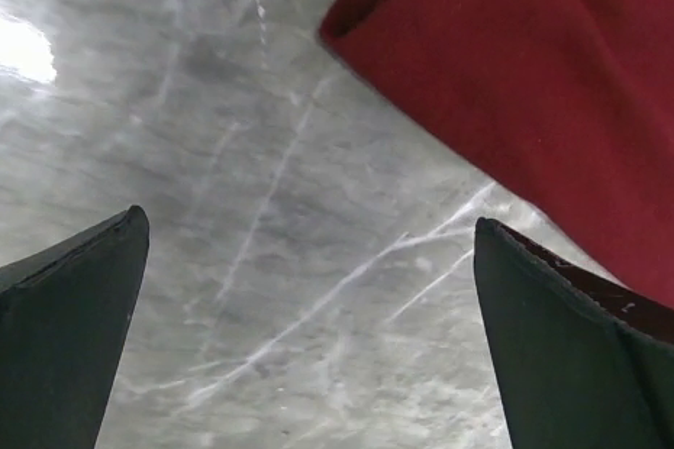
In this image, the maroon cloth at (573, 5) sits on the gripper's right.
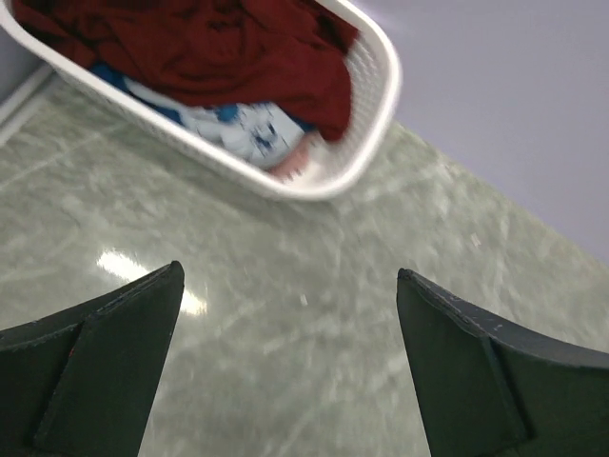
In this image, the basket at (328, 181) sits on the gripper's right.
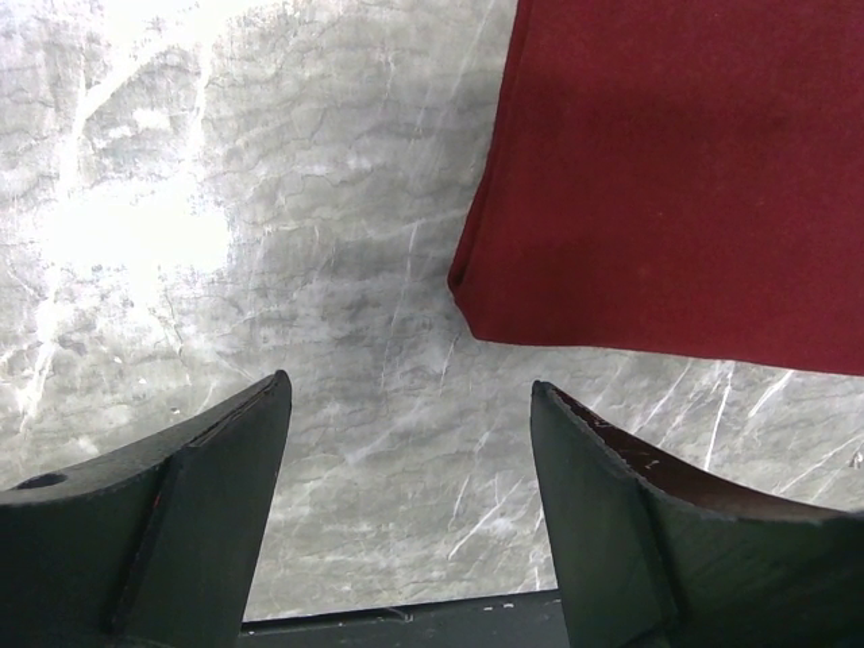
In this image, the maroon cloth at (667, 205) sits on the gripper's right.
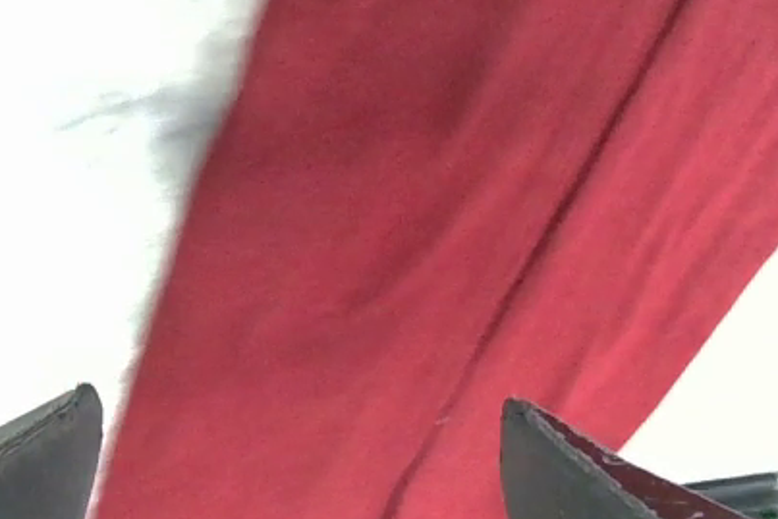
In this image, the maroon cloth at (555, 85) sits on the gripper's right.
